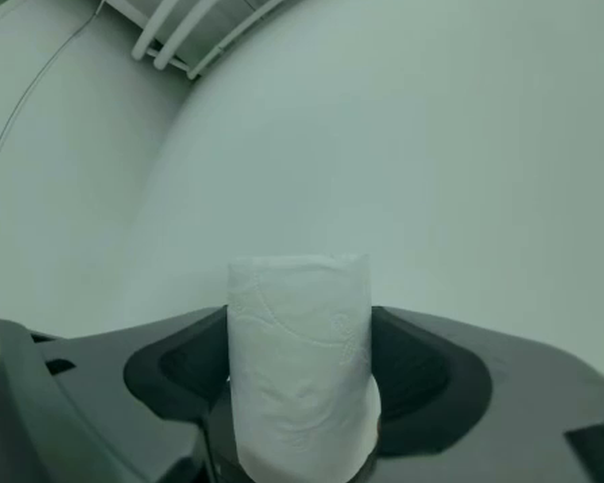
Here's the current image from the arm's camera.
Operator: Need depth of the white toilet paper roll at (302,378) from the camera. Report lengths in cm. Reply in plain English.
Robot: The camera sees the white toilet paper roll at (302,378) at a depth of 7.9 cm.
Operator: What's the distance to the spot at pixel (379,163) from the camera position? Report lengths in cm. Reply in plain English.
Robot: The spot at pixel (379,163) appears at a camera distance of 20.2 cm.
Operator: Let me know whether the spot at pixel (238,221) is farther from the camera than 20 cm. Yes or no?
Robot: Yes.
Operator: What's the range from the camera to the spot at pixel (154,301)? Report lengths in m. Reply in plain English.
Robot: Measured from the camera, the spot at pixel (154,301) is 0.451 m away.
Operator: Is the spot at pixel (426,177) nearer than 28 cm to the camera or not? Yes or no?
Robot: Yes.
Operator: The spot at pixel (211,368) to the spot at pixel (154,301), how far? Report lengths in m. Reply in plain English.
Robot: Measured point to point, the spot at pixel (211,368) and the spot at pixel (154,301) are 0.512 m apart.
